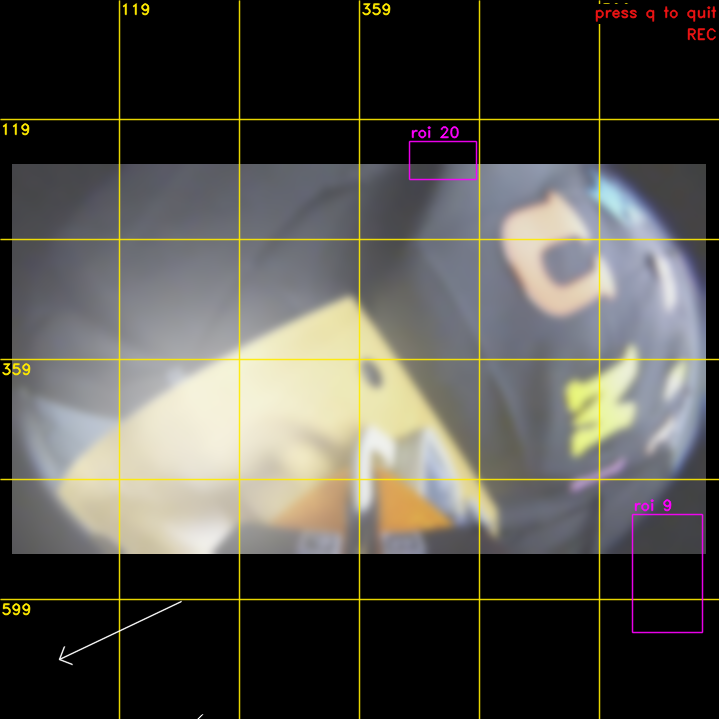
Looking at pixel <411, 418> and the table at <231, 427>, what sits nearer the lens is the table at <231, 427>.
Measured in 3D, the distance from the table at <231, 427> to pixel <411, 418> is 32 cm.
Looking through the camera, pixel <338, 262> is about 39 cm away.
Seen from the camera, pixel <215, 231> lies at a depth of 28 cm.
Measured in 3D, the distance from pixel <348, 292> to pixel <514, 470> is 73 cm.
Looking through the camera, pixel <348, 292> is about 42 cm away.
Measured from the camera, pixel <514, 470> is 51 cm away.
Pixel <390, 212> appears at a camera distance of 32 cm.
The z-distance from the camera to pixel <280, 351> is 21 cm.
